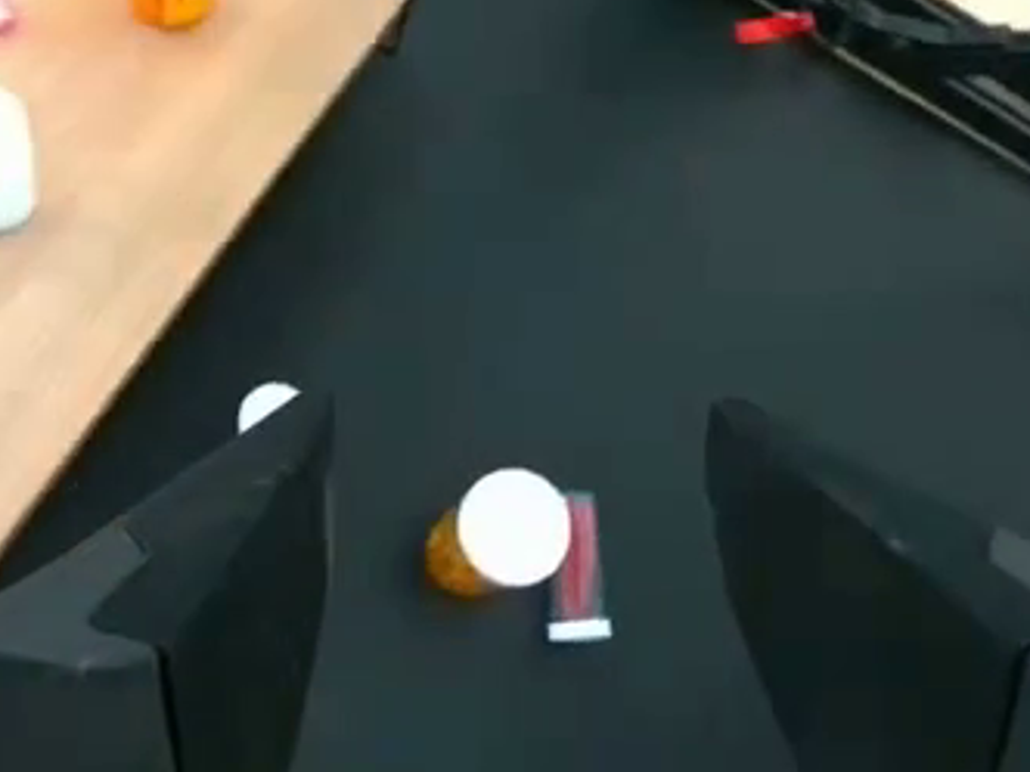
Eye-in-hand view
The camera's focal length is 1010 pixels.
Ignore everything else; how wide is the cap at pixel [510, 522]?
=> about 44 mm
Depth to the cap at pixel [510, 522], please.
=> about 385 mm
